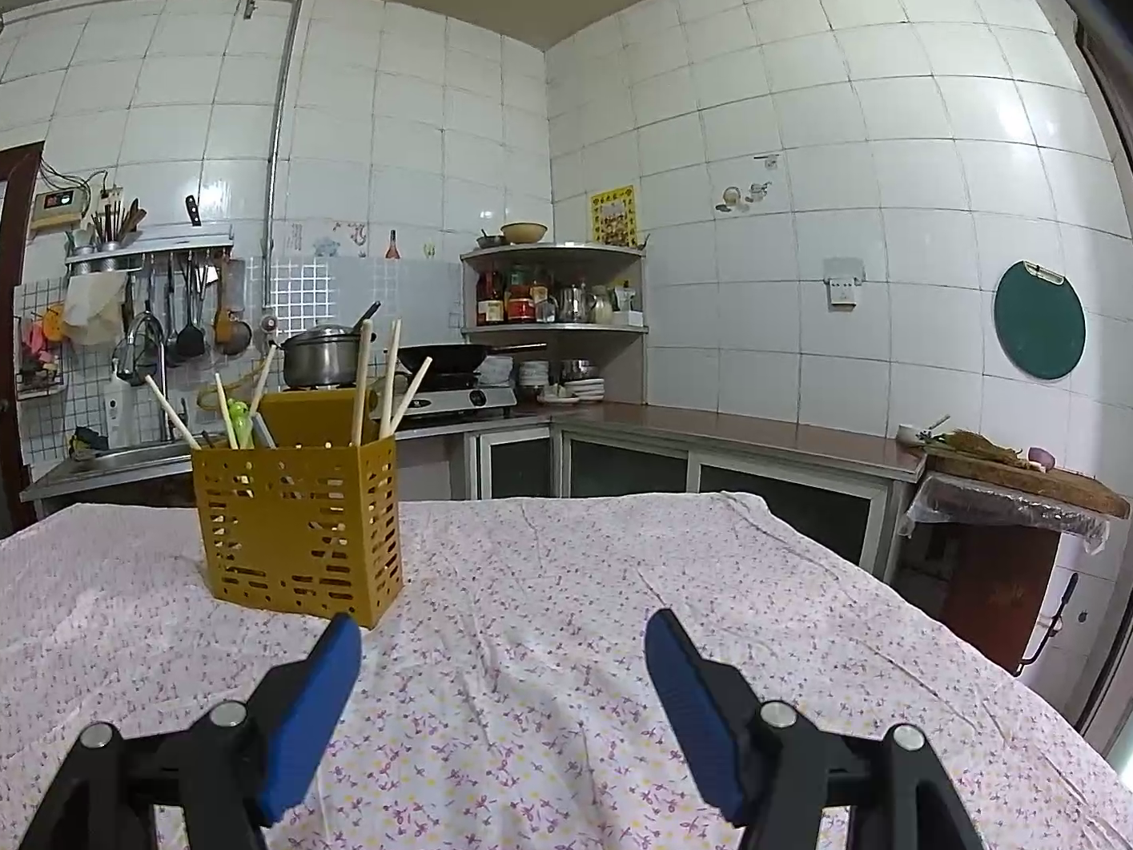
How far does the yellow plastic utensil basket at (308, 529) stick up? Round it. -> The yellow plastic utensil basket at (308, 529) rises 12 centimeters from the tabletop.
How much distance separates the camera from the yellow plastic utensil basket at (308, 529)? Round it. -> From the lens, the yellow plastic utensil basket at (308, 529) is about 33 centimeters away.
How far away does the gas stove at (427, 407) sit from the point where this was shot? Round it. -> The distance between the camera and the gas stove at (427, 407) comes out to 139 centimeters.
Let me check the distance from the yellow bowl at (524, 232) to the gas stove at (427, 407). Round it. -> The distance of the yellow bowl at (524, 232) from the gas stove at (427, 407) is about 89 centimeters.
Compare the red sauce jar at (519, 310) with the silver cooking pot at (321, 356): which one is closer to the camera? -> Measured from the camera, the closer of the red sauce jar at (519, 310) and the silver cooking pot at (321, 356) is the silver cooking pot.
